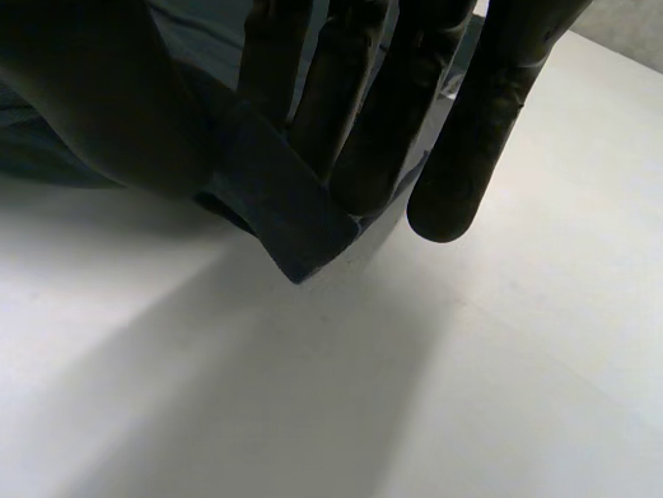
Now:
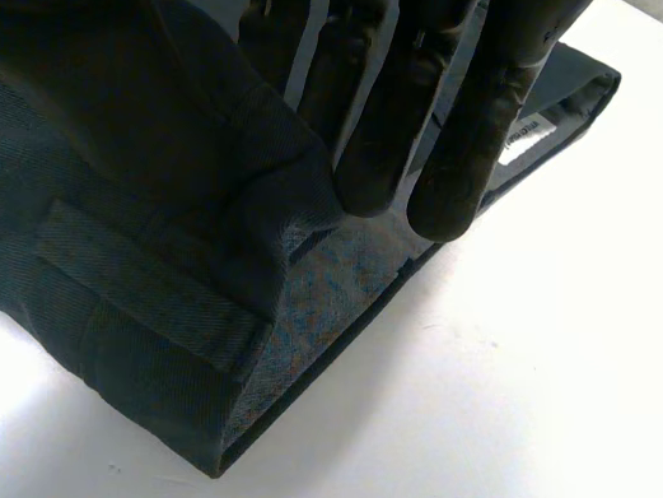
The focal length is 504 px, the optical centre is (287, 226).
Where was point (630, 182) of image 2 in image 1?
[539, 190]
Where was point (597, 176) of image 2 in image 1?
[506, 187]
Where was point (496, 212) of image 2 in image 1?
[402, 232]
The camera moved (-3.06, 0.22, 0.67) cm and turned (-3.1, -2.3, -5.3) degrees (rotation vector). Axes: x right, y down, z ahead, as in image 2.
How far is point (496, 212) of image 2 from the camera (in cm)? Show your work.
Match in image 1: (402, 232)
Lens distortion: small
Corrected for the turn = (402, 232) rotated by (3.1, 2.3, 5.3) degrees = (424, 216)
Shift in x = 424 - 496 = -72 px
Pixels from centre = 424 - 287 = 137 px
Depth = (focal length * move right - pixels from centre * move ahead) / shift = (504 * (-3.06) - 137 * 0.67) / (-72) = (-1542.24 - 91.79) / (-72) = -1634.03 / (-72) = 22.7 cm
